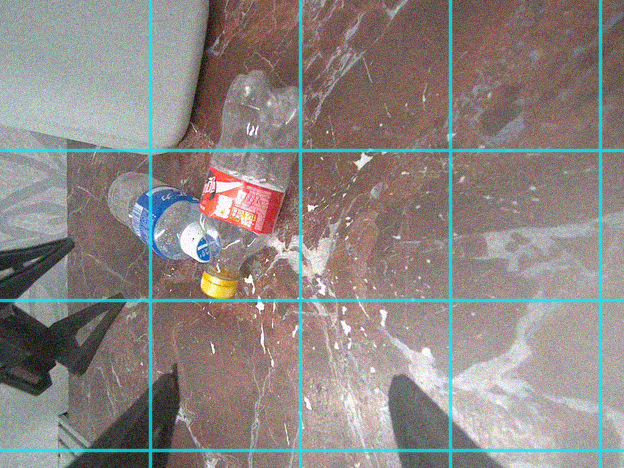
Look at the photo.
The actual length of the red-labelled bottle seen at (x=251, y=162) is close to 0.154 meters.
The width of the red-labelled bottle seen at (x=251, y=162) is 0.057 meters.
